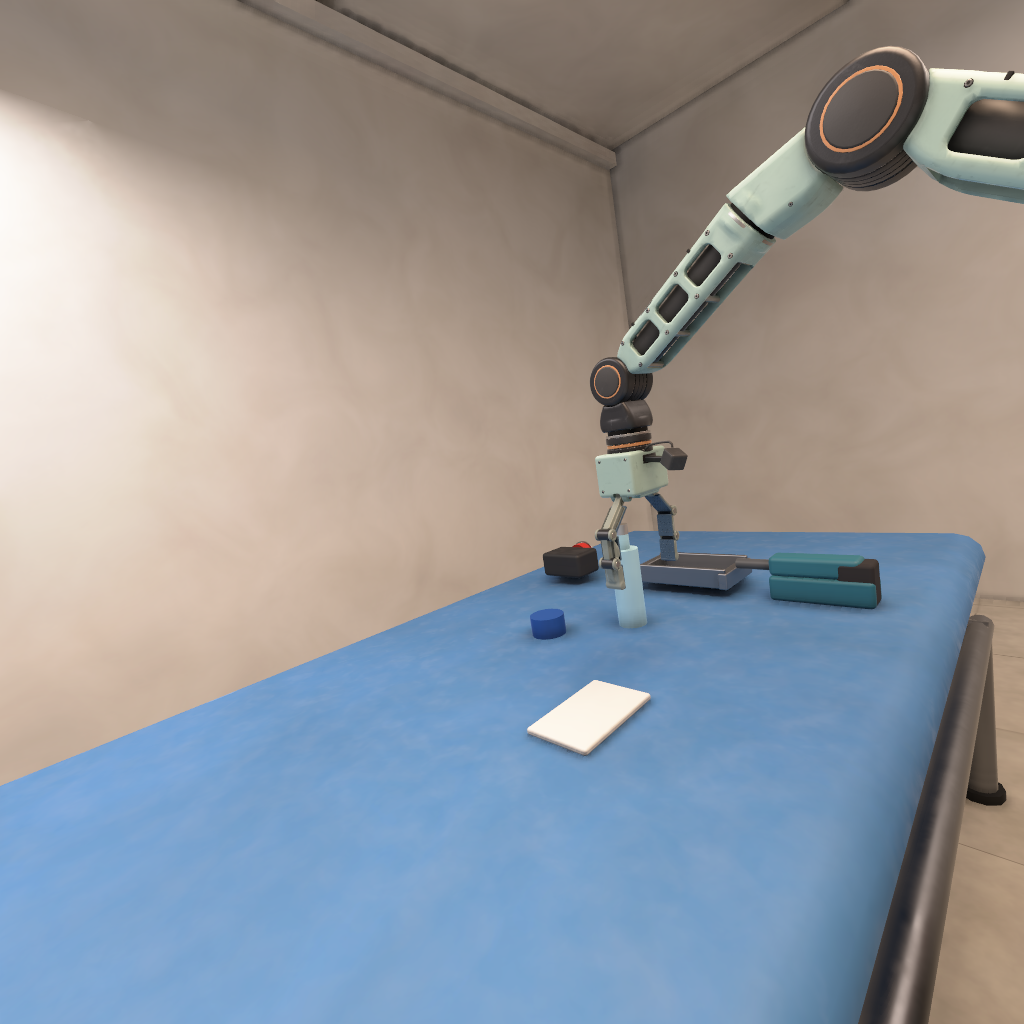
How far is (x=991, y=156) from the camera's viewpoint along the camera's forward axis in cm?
40.7

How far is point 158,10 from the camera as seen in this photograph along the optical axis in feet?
5.657

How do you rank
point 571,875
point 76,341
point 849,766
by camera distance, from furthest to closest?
point 76,341, point 849,766, point 571,875

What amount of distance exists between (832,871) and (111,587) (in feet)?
6.310

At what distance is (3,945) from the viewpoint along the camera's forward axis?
1.577ft

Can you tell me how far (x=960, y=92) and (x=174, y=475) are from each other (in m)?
2.004

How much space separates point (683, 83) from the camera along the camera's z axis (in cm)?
293.4

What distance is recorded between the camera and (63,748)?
1521 millimetres

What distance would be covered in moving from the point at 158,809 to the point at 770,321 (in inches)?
135.07

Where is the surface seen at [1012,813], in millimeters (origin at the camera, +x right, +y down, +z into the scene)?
(1273, 767, 1307)

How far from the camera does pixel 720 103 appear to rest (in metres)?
2.990

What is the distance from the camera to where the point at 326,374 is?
2.106 meters

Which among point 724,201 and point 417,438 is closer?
point 417,438

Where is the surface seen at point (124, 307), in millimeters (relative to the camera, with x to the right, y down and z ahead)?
(-1239, -654, 1644)

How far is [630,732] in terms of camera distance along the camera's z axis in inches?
26.17

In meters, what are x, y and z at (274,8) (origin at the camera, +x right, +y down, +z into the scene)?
(-0.902, -1.911, 1.951)

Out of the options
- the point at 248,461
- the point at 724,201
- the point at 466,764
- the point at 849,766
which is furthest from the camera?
the point at 724,201

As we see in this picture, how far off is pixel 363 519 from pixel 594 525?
163.7cm

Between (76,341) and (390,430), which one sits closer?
(76,341)

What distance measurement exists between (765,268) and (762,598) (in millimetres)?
2679

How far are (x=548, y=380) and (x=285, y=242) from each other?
1.550 metres

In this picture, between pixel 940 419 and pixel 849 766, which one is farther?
pixel 940 419

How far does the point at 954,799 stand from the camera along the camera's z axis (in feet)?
2.558
